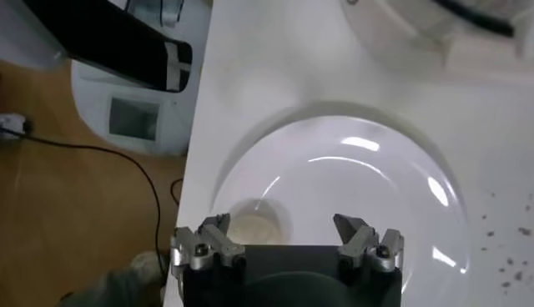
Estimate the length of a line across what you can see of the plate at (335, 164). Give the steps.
True size ≈ 29.8 cm
Edges: (242, 157), (469, 244)
Apparent size = √((469 − 242)² + (244 − 157)²) = 243 px
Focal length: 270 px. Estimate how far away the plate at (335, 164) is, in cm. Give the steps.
Depth = focal length × true size / apparent size = 270 × 29.8 / 243 = 33.1 cm
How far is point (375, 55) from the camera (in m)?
0.365
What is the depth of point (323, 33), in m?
0.371
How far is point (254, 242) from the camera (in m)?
0.305
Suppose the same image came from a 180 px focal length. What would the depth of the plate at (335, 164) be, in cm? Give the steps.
Depth = focal length × true size / apparent size = 180 × 29.8 / 243 = 22.1 cm
